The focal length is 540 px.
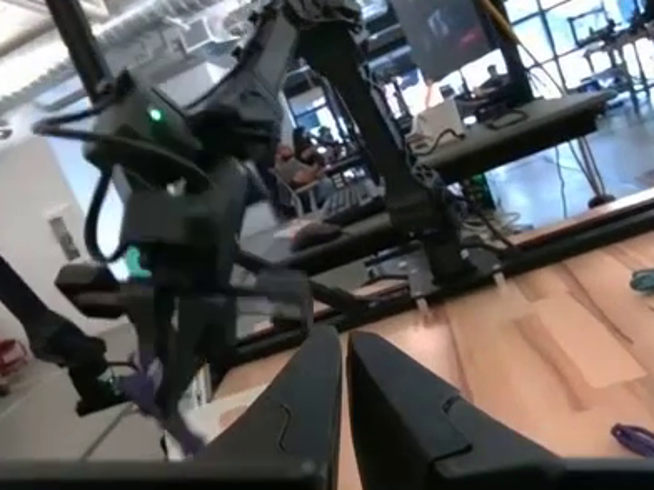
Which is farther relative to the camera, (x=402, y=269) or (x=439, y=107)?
(x=439, y=107)

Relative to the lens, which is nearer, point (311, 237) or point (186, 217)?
point (186, 217)

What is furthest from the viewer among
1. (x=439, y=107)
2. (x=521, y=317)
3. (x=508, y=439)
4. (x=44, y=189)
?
(x=44, y=189)

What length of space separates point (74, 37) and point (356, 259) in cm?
61.8

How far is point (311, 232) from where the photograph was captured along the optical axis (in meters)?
1.124

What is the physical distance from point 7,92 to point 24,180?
2.357ft

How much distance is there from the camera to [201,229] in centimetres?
35.7

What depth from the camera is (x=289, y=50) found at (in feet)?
1.856

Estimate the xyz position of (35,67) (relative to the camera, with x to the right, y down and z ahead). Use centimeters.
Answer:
(-233.6, -142.6, 421.3)

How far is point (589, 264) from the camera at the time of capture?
26.86 inches

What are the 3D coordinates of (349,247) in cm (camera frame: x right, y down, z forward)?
(4.2, 0.5, 106.3)

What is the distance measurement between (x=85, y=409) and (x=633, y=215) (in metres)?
0.855

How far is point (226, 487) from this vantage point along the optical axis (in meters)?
0.034

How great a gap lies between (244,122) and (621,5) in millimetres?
5366

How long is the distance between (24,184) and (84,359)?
423.9cm

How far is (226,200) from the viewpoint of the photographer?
0.391m

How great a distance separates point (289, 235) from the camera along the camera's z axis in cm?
118.0

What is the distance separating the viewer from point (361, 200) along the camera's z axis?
1235 mm

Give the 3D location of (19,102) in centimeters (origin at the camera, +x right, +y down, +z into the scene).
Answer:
(-256.8, -119.1, 436.9)

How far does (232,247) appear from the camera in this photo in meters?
0.370

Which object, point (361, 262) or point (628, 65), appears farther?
point (628, 65)

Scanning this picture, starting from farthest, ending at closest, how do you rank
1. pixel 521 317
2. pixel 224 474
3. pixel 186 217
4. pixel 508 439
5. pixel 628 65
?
pixel 628 65
pixel 521 317
pixel 186 217
pixel 508 439
pixel 224 474
